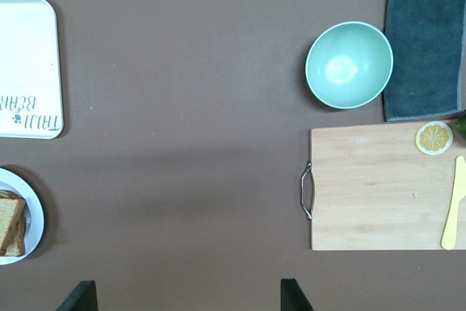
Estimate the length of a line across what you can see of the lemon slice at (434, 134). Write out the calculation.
True span ≈ 5.8 cm
Opposite edges: (434, 121), (434, 154)
Span in pixels = 154 - 121 = 33 px
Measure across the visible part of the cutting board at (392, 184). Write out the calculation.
True span ≈ 23.9 cm
Opposite edges: (314, 186), (452, 184)
Span in pixels = sqrt((452 - 314)^2 + (186 - 184)^2) = 138 px
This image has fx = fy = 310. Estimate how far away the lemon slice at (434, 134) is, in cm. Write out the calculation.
Depth = focal length * true span / span in pixels = 310 * 5.8 / 33 = 54.5 cm
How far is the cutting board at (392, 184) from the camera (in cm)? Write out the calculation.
Depth = focal length * true span / span in pixels = 310 * 23.9 / 138 = 53.7 cm
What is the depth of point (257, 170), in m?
0.60
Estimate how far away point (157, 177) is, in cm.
63.0
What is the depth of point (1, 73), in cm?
62.9
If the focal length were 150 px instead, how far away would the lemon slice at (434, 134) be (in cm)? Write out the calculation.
Depth = focal length * true span / span in pixels = 150 * 5.8 / 33 = 26.4 cm
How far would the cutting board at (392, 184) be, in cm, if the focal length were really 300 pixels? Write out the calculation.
Depth = focal length * true span / span in pixels = 300 * 23.9 / 138 = 52.0 cm
